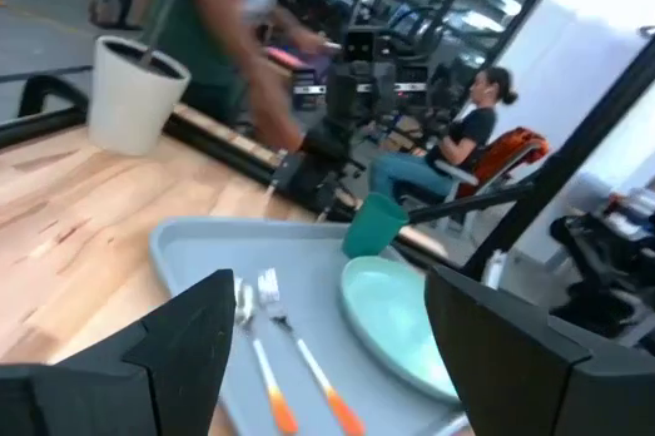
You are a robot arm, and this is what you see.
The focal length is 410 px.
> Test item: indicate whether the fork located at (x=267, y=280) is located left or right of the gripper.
The answer is left.
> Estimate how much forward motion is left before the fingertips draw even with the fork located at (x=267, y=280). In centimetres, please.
Around 36.5 centimetres forward.
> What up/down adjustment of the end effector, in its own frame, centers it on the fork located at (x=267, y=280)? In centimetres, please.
The gripper should go 20.1 centimetres down.
